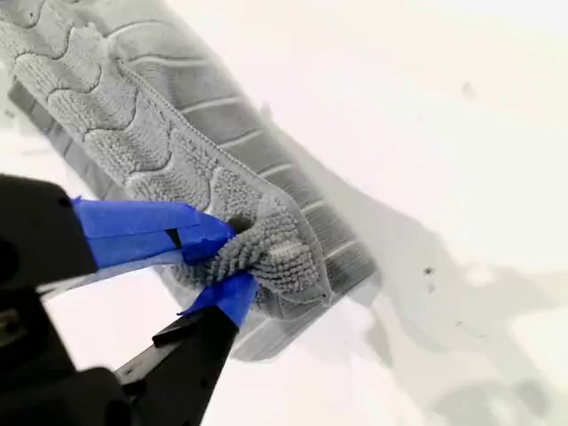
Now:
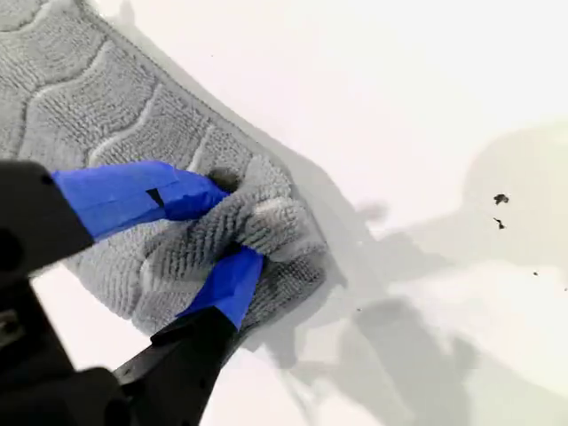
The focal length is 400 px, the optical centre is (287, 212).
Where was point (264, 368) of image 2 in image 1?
[270, 380]
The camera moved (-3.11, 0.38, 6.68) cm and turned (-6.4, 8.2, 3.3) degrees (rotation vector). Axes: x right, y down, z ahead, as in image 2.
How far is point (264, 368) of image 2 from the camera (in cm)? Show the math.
In image 1: (270, 380)
Lens distortion: small
With the camera's turn undone = (270, 380) rotated by (6.4, -8.2, -3.3) degrees = (222, 334)
Parallax in x = 222 - 264 = -42 px
Pixels from centre = 222 - 287 = -65 px
Depth = (focal length × move right - pixels from centre × move ahead) / parallax = (400 × (-3.11) - (-65) × 6.68) / (-42) = (-1244 - (-434.2)) / (-42) = -809.8 / (-42) = 19.3 cm
